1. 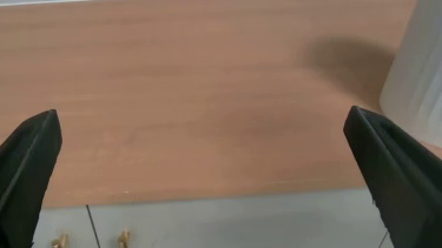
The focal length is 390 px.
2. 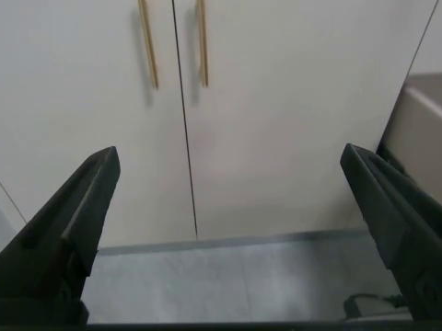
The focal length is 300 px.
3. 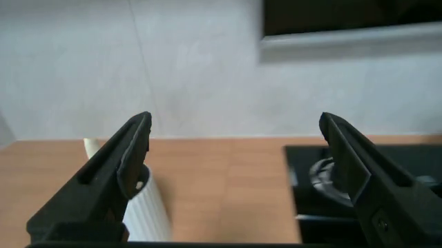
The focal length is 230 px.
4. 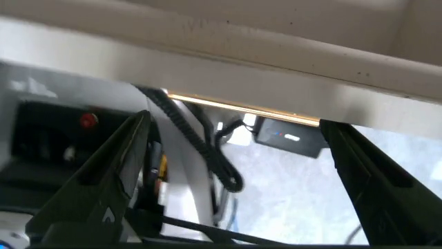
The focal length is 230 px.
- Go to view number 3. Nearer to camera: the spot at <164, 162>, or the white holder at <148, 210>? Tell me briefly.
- It's the white holder at <148, 210>.
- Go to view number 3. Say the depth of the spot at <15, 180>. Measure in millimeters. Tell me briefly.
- I'd say 821 millimetres.
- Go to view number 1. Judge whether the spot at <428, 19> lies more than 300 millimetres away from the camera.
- yes
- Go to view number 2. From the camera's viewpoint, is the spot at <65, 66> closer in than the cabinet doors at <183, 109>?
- yes
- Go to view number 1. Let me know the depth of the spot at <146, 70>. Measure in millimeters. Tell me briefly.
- 615 millimetres, roughly.
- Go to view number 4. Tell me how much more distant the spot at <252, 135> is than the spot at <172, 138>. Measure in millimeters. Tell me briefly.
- About 254 millimetres.
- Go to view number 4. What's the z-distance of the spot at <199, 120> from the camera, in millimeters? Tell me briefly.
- That's 449 millimetres.
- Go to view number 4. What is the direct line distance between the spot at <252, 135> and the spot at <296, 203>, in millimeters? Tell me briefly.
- They're about 330 millimetres apart.
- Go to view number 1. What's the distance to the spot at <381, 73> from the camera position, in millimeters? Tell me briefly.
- About 637 millimetres from the camera.
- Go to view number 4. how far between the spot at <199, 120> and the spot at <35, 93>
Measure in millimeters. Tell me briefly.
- I get 309 millimetres.
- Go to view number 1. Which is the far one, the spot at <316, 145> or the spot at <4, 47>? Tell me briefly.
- The spot at <4, 47> is the more distant one.
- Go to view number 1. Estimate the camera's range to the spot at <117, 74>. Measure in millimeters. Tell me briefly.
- Roughly 601 millimetres from the viewpoint.
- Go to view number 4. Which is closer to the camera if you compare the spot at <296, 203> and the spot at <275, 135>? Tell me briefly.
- The spot at <275, 135> is the nearer one.
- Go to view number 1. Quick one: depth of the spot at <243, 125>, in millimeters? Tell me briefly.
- About 508 millimetres.
